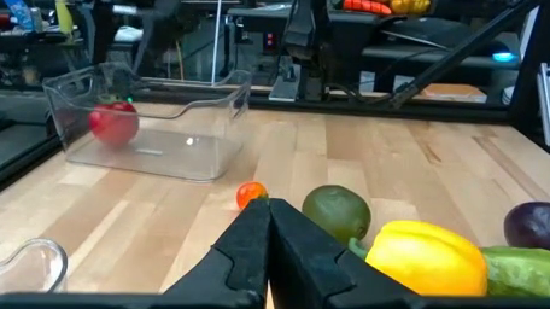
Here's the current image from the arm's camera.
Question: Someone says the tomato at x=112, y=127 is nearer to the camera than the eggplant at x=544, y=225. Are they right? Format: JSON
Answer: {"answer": "no"}

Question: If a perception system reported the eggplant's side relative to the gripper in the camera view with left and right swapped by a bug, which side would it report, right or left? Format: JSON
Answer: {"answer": "left"}

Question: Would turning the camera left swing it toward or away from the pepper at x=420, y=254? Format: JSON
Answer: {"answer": "away from"}

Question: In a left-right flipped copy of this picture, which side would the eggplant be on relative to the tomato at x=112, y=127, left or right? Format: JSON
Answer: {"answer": "left"}

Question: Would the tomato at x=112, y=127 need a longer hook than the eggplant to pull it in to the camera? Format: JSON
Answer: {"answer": "yes"}

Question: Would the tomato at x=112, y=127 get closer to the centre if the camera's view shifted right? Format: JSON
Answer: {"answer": "no"}

